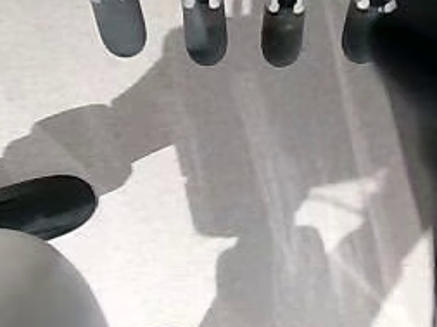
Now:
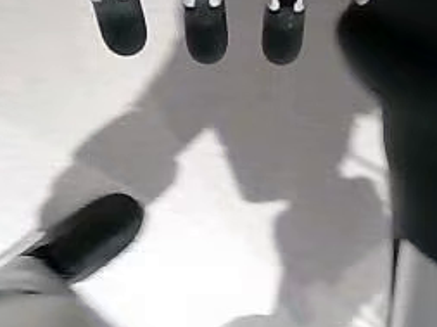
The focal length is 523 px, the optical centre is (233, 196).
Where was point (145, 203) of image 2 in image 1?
[101, 192]
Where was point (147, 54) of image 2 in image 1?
[145, 56]
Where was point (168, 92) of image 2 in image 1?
[151, 92]
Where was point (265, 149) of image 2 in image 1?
[229, 170]
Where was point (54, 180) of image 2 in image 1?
[13, 145]
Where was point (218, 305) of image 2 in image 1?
[146, 309]
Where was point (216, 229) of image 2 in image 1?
[164, 234]
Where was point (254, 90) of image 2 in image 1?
[233, 113]
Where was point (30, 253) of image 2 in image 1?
out of view
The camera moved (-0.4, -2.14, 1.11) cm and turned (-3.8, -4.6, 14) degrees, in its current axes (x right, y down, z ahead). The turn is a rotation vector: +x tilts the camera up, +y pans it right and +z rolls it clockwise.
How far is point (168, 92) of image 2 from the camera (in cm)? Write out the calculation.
In image 1: (151, 92)
Lens distortion: small
Corrected for the turn = (151, 92) rotated by (3.8, 4.6, -14) degrees = (165, 75)
Disparity in y = 75 - 92 = -17 px
Pixels from centre = 75 - 196 = -121 px
Depth = (focal length · move down - pixels from centre · move ahead) / disparity = (523 · (-2.14) - (-121) · 1.11) / (-17) = (-1119.22 - (-134.31)) / (-17) = -984.91 / (-17) = 57.9 cm
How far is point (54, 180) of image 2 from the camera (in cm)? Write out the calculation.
In image 1: (13, 145)
Lens distortion: small
Corrected for the turn = (13, 145) rotated by (3.8, 4.6, -14) degrees = (50, 161)
Disparity in y = 161 - 180 = -19 px
Pixels from centre = 161 - 196 = -35 px
Depth = (focal length · move down - pixels from centre · move ahead) / disparity = (523 · (-2.14) - (-35) · 1.11) / (-19) = (-1119.22 - (-38.85)) / (-19) = -1080.37 / (-19) = 56.9 cm
